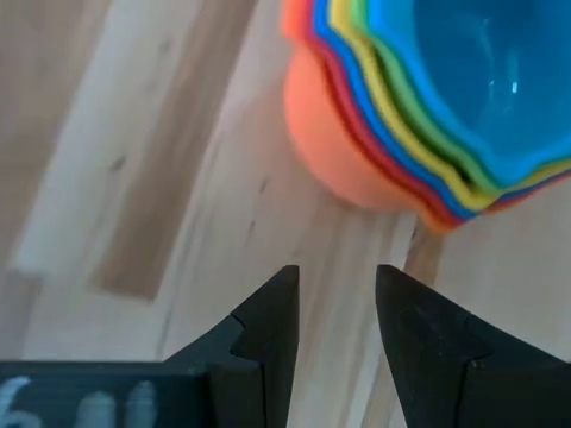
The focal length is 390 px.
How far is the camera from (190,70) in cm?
13.9

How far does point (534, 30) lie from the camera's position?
0.102 meters

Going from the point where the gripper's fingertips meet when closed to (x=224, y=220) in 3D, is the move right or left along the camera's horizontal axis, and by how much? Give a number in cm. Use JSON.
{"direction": "left", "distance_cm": 3.8}

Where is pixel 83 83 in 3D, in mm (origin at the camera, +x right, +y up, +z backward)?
(-67, 43, -131)

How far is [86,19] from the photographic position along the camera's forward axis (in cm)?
13.2

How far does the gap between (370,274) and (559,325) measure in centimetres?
10.3

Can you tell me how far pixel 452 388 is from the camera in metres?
0.062

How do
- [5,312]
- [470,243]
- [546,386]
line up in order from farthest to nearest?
[470,243] → [5,312] → [546,386]

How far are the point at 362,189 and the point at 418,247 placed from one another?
2.34 inches

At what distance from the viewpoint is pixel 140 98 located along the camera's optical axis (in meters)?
0.135

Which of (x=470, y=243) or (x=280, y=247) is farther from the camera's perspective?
(x=470, y=243)

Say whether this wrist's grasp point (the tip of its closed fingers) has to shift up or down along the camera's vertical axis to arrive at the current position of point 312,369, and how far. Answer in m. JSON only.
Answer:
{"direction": "down", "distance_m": 0.039}

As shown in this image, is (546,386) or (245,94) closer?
(546,386)

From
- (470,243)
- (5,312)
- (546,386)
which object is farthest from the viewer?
(470,243)

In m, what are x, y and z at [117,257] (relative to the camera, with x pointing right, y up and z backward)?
(-0.056, -0.014, -0.131)

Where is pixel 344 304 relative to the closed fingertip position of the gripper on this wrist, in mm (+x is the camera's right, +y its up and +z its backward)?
(7, -16, -41)

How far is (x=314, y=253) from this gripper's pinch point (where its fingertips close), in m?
0.039

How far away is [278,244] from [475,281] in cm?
9.0

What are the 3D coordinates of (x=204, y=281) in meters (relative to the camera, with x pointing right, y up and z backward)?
(-0.028, -0.024, -0.137)

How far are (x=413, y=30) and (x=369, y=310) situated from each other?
10.5 centimetres

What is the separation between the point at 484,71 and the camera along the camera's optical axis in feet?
0.338

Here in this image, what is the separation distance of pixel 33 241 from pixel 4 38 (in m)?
0.065

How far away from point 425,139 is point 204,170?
0.080 m

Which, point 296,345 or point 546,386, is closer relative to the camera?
point 546,386

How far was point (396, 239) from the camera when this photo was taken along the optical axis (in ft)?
0.511

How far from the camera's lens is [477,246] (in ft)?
0.542

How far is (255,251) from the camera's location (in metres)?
0.142
